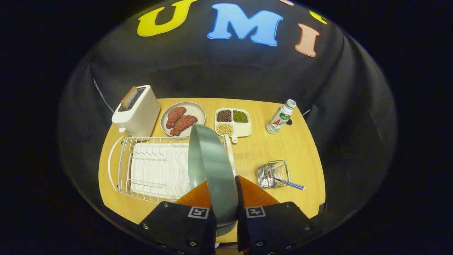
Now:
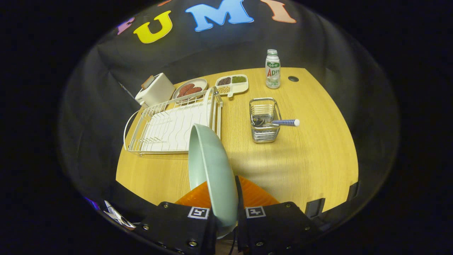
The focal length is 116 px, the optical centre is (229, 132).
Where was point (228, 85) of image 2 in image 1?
[230, 124]
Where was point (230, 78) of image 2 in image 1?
[230, 112]
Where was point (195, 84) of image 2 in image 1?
[188, 109]
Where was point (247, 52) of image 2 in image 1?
[250, 80]
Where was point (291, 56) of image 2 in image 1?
[289, 90]
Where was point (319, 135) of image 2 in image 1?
[304, 180]
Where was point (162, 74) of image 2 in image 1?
[148, 88]
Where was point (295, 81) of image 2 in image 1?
[289, 124]
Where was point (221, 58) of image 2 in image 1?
[220, 79]
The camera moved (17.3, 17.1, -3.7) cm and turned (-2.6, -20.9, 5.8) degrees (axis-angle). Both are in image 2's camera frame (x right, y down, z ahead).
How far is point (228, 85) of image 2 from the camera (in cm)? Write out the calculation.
Match in image 1: (230, 124)
Lens distortion: too large to triangulate
Estimated depth ~ 48.9 cm
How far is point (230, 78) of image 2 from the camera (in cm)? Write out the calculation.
Match in image 1: (230, 112)
Lens distortion: too large to triangulate
Estimated depth ~ 52.1 cm
